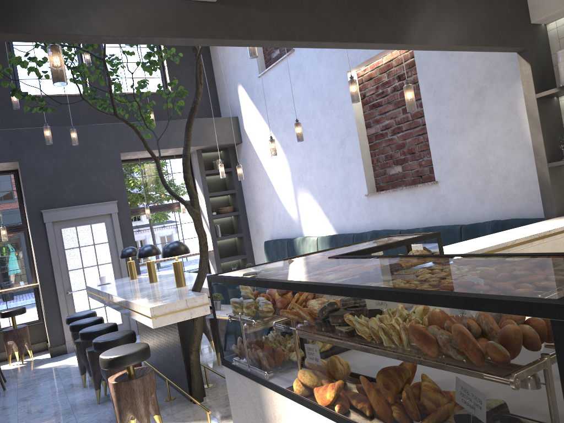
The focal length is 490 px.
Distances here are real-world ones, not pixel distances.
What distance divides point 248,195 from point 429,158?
4482mm

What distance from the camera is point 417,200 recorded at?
552cm

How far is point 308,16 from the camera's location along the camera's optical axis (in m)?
2.85

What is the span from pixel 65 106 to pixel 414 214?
627cm

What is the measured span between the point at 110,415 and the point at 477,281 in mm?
4191

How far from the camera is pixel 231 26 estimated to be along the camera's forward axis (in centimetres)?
260

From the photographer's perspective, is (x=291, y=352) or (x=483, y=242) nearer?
(x=291, y=352)

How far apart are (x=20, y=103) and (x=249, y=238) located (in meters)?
4.57

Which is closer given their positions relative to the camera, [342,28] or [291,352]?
[291,352]

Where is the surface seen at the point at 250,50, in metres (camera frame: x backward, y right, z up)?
(-4.12, -0.27, 1.40)

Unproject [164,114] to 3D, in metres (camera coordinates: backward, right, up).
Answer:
(-9.28, -2.22, 1.93)

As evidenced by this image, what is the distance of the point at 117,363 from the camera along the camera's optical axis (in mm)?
3518

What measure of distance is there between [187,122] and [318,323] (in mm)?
2653

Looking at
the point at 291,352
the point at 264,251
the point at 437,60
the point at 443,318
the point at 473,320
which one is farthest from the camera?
the point at 264,251

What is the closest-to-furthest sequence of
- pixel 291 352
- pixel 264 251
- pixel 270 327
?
1. pixel 291 352
2. pixel 270 327
3. pixel 264 251

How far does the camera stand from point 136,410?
11.7ft

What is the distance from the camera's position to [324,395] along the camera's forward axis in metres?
1.61

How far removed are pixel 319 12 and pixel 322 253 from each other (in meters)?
1.42

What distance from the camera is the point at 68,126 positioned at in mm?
7741

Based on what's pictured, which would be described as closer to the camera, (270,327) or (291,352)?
(291,352)

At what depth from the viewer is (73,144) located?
6718mm

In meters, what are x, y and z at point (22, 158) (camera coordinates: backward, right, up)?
(-7.39, -3.92, 0.87)

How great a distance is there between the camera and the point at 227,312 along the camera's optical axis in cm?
227
